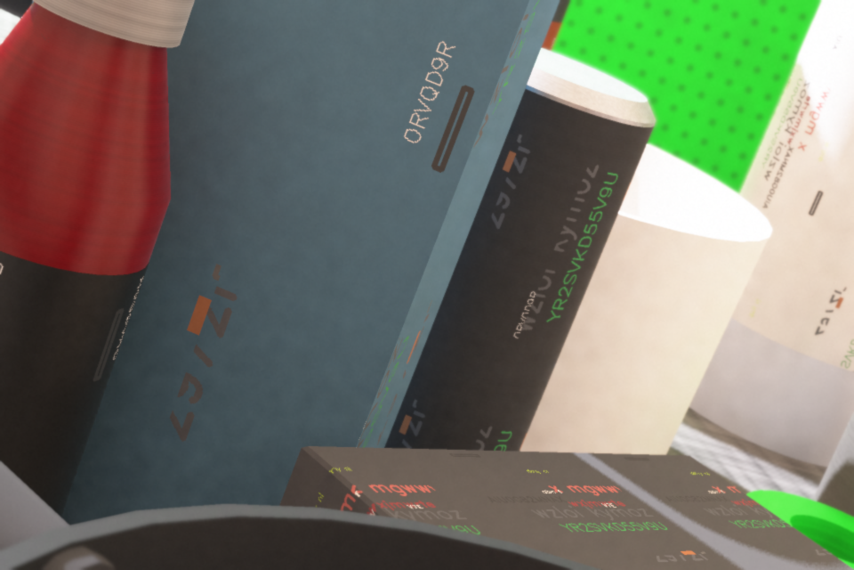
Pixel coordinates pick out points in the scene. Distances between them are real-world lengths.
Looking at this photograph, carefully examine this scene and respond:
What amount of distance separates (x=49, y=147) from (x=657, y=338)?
0.254 m

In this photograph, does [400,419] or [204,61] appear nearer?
[204,61]

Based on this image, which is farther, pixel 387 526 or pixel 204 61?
pixel 204 61

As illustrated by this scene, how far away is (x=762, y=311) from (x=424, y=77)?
362mm

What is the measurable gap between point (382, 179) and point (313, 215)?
0.64 inches

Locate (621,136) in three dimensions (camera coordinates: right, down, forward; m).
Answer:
(0.047, -0.036, 0.431)

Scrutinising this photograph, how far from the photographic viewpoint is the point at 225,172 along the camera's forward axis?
36.5 centimetres

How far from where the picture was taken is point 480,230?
43.2cm

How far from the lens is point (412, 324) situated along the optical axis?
1.252 feet

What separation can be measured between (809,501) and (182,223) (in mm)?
288

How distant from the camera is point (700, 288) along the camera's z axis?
536 millimetres

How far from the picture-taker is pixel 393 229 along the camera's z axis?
0.361 metres

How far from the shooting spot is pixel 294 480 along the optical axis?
347mm

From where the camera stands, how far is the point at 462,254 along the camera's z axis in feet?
1.426

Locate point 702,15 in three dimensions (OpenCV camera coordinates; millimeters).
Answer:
(441, -431, 2879)

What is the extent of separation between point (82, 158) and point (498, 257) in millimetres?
135

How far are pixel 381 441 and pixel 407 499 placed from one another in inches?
3.29

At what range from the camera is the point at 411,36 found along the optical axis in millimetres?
352

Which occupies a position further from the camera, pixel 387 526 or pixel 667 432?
pixel 667 432

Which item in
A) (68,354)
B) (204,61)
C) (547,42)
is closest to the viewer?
(68,354)

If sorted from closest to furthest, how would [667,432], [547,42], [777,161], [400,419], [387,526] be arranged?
[387,526], [400,419], [667,432], [777,161], [547,42]

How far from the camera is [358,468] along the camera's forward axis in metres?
0.345

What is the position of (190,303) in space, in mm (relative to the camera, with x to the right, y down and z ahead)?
(-49, 4, 372)
